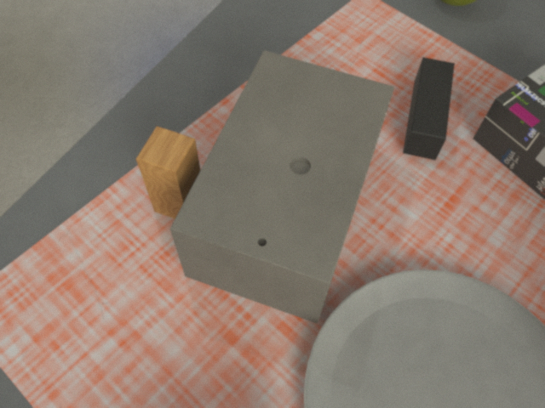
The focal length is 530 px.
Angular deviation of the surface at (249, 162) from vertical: 90°
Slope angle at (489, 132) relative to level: 90°
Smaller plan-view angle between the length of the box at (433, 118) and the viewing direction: 12°
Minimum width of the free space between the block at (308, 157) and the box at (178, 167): 0.5 in
